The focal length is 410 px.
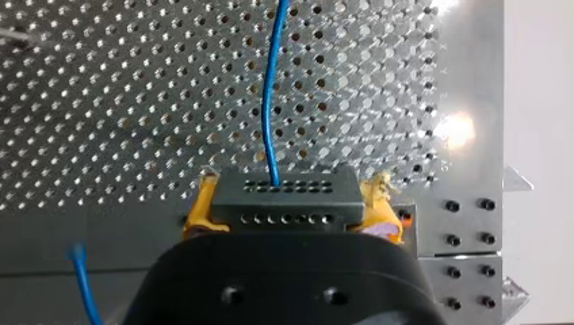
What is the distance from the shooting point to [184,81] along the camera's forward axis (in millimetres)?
364

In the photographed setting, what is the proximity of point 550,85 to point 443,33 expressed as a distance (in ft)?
0.355

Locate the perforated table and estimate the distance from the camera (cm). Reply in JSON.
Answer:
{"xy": [102, 102], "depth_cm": 37.5}

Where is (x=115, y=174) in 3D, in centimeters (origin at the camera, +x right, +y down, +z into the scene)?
(-16.1, 0.0, 38.2)

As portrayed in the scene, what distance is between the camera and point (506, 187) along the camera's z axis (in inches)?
14.99

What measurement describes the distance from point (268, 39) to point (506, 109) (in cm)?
22.2

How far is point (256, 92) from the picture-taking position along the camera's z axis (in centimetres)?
36.1

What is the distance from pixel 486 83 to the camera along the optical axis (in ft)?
1.173

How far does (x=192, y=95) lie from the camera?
1.200 ft

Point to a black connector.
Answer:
(284, 194)

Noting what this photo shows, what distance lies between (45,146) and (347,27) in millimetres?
297

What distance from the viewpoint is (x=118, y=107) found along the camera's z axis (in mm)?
372

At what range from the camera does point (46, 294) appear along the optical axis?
1.329ft

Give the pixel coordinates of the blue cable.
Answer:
[271,87]

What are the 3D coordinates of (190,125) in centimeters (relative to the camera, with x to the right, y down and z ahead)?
(-8.9, -4.4, 37.0)

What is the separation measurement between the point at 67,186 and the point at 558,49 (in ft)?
1.515

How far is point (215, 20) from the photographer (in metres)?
0.359
